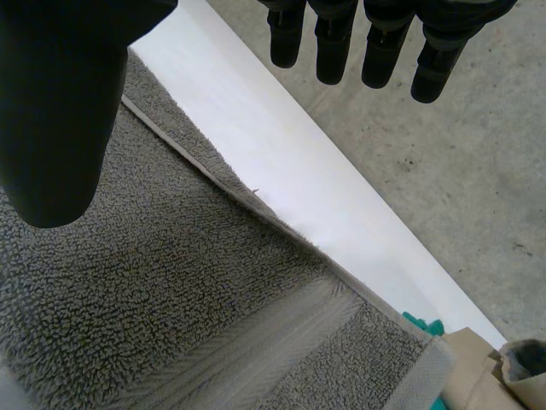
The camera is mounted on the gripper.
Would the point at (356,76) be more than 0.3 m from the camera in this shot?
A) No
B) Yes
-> B)
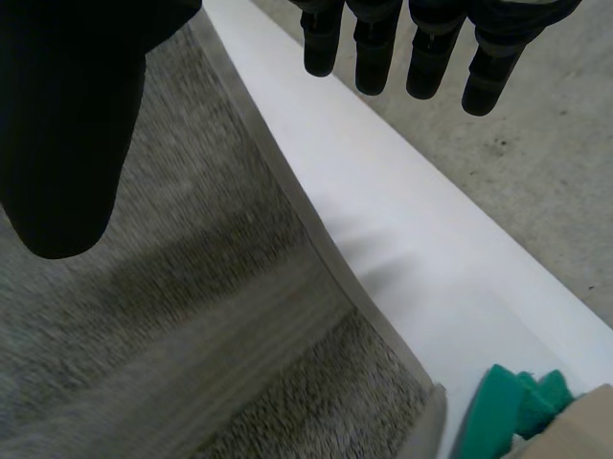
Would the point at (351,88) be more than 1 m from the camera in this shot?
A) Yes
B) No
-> B)
